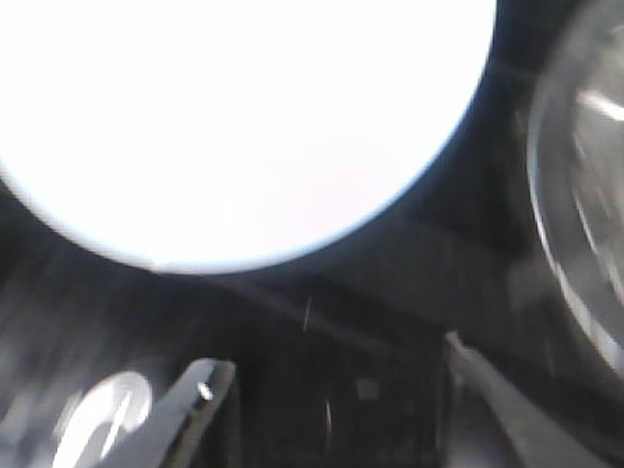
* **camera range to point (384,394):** 22.5 centimeters
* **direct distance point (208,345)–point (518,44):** 15.2 centimeters
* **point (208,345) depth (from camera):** 23.6 centimeters
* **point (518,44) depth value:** 24.4 centimeters
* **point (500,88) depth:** 24.1 centimeters
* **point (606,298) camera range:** 21.3 centimeters
